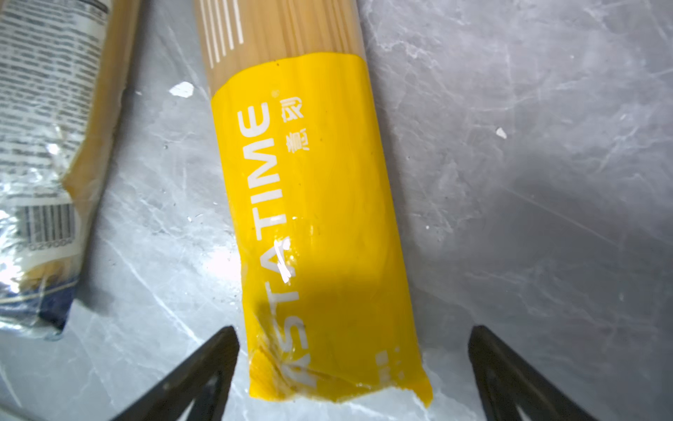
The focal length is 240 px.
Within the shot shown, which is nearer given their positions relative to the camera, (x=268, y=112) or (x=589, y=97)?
(x=268, y=112)

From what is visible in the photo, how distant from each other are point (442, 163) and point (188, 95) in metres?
0.143

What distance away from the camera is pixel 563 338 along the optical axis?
0.123 m

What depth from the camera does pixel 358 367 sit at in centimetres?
9.5

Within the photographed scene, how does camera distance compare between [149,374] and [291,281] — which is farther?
[149,374]

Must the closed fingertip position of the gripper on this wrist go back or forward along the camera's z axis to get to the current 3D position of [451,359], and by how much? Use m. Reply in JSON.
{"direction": "forward", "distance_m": 0.030}

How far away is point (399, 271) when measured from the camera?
105mm

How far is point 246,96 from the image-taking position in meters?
0.097

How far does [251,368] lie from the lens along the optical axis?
10.1cm

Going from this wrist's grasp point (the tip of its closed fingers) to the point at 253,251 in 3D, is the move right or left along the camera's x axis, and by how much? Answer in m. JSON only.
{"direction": "left", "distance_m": 0.040}

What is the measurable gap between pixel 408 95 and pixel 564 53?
0.085 metres

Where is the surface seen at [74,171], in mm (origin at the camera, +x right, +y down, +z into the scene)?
(-132, -14, 111)

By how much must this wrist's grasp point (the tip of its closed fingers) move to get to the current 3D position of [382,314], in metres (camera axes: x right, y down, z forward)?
(0.014, -0.007, 0.004)

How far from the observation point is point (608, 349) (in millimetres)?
122

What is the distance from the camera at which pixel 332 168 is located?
9.9 cm

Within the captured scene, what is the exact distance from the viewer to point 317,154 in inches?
3.84

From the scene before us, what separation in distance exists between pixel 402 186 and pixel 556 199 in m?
0.081

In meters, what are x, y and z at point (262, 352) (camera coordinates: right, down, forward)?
(-0.038, 0.058, 0.098)

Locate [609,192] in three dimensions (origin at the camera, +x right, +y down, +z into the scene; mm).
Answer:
(135, -5, 123)

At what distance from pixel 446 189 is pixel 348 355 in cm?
8.8

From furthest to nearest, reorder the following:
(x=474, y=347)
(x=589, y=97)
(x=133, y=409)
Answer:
1. (x=589, y=97)
2. (x=474, y=347)
3. (x=133, y=409)

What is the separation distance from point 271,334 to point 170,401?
0.038 m

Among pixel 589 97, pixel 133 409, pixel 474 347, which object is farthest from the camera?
pixel 589 97

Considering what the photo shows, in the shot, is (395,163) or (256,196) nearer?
(256,196)

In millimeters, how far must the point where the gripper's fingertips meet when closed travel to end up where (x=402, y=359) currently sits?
25

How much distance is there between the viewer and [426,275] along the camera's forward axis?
12.6cm
